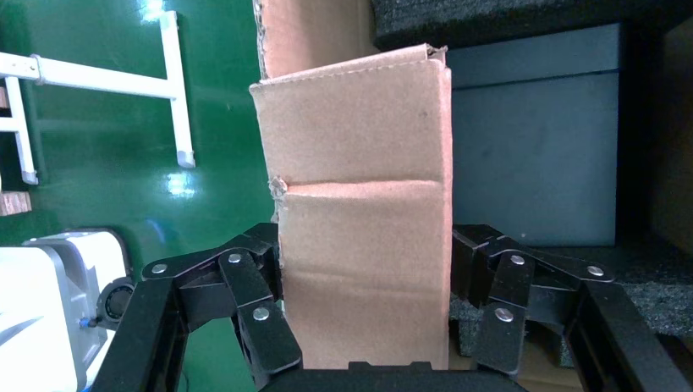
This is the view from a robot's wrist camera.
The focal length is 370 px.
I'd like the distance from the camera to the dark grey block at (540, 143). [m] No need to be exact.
0.37
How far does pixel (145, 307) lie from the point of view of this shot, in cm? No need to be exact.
10
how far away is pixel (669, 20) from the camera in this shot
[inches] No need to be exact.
13
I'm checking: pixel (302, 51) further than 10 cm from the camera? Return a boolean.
true
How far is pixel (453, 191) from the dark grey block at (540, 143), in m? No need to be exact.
0.10
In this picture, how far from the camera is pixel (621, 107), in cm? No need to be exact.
35
